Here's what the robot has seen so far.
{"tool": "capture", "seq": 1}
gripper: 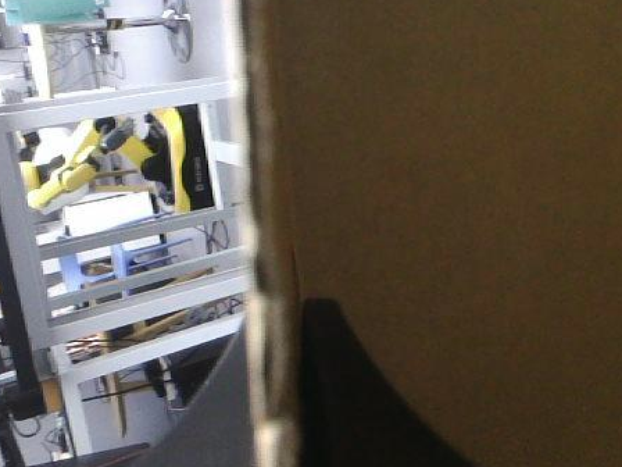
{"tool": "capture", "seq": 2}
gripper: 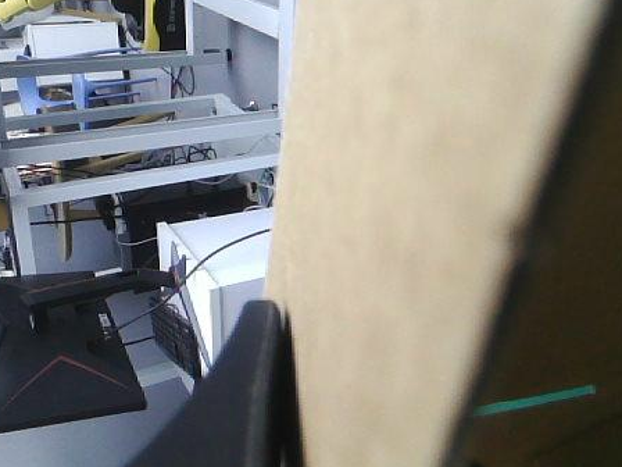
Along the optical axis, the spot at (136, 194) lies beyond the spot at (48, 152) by 0.31 m.
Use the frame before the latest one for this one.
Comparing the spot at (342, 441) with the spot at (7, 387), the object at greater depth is the spot at (7, 387).
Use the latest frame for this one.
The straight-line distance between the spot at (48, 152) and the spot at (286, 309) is 1.81 m.
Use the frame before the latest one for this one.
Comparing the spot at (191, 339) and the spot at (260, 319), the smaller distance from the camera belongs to the spot at (260, 319).
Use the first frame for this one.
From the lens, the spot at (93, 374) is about 1.88 m away.
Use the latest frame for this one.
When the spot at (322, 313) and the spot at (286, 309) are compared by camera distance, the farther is the spot at (286, 309).
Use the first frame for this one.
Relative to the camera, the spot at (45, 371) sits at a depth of 1.84 m.
